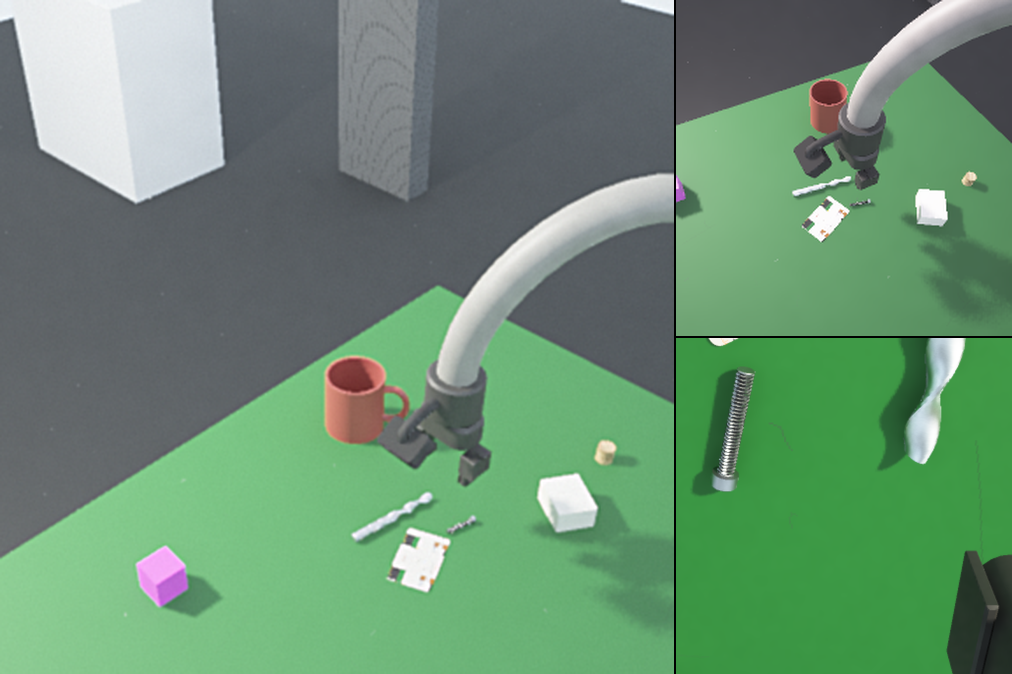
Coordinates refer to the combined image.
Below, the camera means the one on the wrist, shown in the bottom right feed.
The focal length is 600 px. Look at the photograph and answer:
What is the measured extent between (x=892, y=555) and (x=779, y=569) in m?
0.044

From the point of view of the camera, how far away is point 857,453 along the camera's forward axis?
207 millimetres

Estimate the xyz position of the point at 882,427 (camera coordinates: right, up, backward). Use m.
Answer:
(0.013, 0.027, -0.202)

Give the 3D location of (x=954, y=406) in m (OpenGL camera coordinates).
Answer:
(0.036, 0.033, -0.200)

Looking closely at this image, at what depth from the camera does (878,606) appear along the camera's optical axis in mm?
246

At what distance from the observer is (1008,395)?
7.86 inches

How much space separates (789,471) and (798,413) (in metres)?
0.022

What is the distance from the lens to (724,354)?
184 millimetres

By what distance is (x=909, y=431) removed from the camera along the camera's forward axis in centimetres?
19.7

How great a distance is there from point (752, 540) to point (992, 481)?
90 mm

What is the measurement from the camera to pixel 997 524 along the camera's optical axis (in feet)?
0.747

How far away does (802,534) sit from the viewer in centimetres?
22.4

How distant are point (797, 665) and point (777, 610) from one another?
34mm

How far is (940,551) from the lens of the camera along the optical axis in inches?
9.16
